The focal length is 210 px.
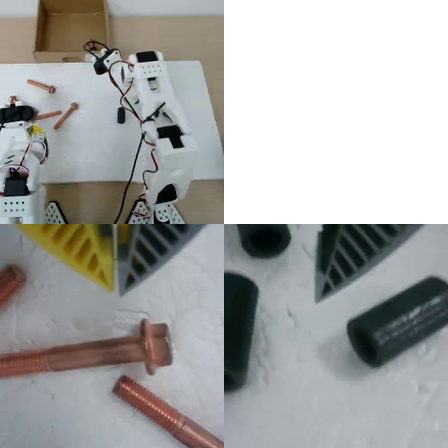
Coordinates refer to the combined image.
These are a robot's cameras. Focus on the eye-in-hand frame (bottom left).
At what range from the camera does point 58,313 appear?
0.545 ft

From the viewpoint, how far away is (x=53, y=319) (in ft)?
0.55

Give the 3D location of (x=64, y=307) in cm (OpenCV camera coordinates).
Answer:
(-3.7, -2.2, 16.5)

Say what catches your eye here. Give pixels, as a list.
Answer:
- bolt (78, 355)

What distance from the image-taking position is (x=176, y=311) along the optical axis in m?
0.15

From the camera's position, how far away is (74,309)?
16.4cm

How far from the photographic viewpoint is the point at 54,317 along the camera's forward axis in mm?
167

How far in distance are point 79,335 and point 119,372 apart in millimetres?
42

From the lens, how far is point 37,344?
0.557 feet

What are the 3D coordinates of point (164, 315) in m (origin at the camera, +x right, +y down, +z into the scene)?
(0.039, -0.015, 0.155)

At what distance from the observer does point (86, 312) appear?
16.3 centimetres

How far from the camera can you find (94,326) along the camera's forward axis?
0.532 feet
